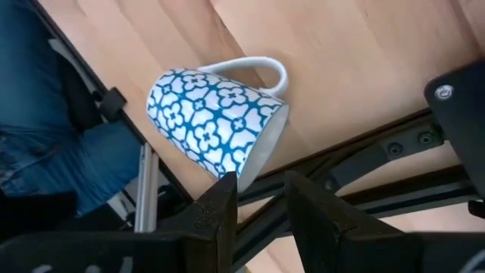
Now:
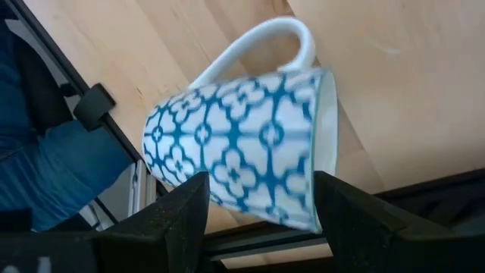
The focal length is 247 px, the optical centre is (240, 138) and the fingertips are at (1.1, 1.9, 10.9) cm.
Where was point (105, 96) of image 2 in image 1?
[119, 96]
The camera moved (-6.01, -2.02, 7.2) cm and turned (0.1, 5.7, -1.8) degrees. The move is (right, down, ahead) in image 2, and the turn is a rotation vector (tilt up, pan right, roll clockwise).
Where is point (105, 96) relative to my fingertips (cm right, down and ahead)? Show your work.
Match in image 1: (119, 96)
Lens distortion: small
With the camera's turn undone = (119, 96) rotated by (-0.1, -5.7, 1.8) degrees = (88, 90)
Disparity in x = 88 - 105 = -17 px
Pixels from centre = 88 - 240 = -152 px
Depth = (focal length * move right - pixels from centre * move ahead) / disparity = (247 * (-6.01) - (-152) * 7.2) / (-17) = (-1484.47 - (-1094.4)) / (-17) = -390.07 / (-17) = 22.9 cm
Right of the camera = (x - centre x) * depth / focal length = (105 - 240) * 22.9 / 247 = -12.5 cm
Down from the camera = (y - centre y) * depth / focal length = (96 - 138) * 22.9 / 247 = -3.9 cm
From the fingertips = (right, down, depth) - fingertips = (-12.5, -3.9, 22.9) - (1.1, 1.9, 10.9) = (-13.6, -5.8, 12.0) cm
Would the fingertips close on that exact spot? no
